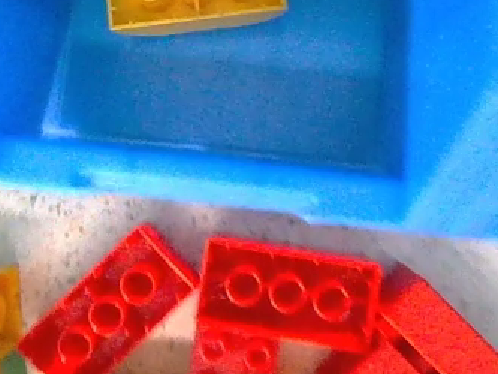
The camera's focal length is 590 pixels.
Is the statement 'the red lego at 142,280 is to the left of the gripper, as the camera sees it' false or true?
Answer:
true
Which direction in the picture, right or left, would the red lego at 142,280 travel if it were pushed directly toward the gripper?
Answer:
right
